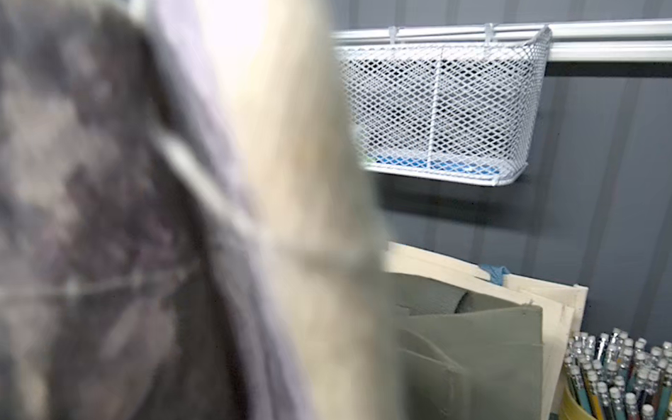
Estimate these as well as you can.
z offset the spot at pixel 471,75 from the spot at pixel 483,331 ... 12 cm
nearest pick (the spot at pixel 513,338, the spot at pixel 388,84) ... The spot at pixel 513,338
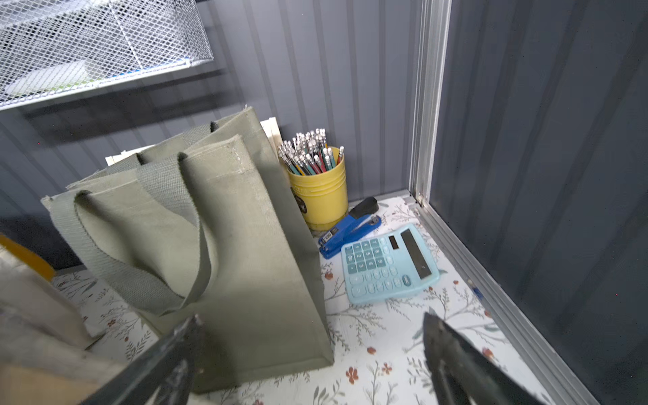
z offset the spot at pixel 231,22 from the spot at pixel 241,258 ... 13 cm
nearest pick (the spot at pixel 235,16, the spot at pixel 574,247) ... The spot at pixel 574,247
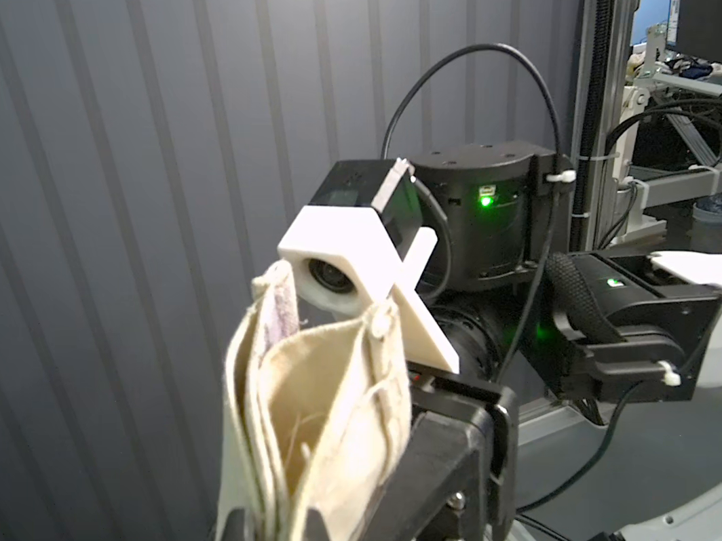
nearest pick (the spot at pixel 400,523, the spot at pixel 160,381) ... The spot at pixel 400,523
